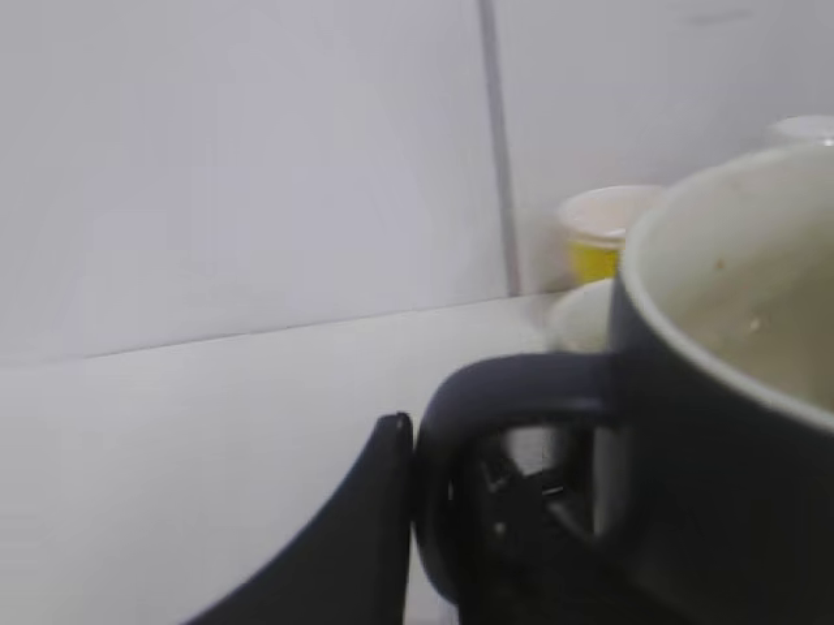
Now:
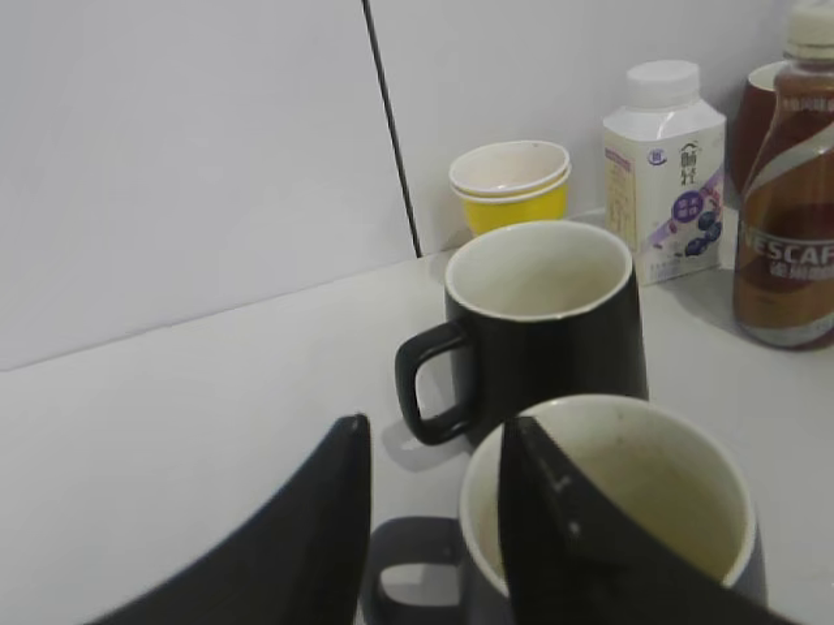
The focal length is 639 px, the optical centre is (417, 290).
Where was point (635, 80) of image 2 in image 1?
[783, 133]
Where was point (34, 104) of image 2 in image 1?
[156, 101]
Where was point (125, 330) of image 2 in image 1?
[209, 333]
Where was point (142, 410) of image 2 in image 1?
[212, 417]
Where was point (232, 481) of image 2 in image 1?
[290, 508]
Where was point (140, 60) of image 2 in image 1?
[261, 68]
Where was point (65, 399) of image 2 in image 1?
[142, 394]
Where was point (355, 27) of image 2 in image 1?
[478, 53]
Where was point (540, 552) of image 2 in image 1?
on the gripper
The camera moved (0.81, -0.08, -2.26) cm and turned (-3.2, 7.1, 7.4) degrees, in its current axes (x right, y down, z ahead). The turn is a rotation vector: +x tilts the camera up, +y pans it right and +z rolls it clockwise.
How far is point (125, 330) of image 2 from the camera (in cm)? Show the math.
Match in image 1: (209, 333)
Lens distortion: small
Corrected for the turn = (209, 333) rotated by (3.2, -7.1, -7.4) degrees = (124, 331)
Parallax in x = 124 - 125 = -1 px, too small to triangulate
Depth ~ 45.0 cm
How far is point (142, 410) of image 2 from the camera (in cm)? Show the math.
Match in image 1: (212, 417)
Lens distortion: small
Corrected for the turn = (212, 417) rotated by (3.2, -7.1, -7.4) degrees = (140, 417)
Parallax in y = 417 - 410 = 7 px, too small to triangulate
Depth ~ 37.7 cm
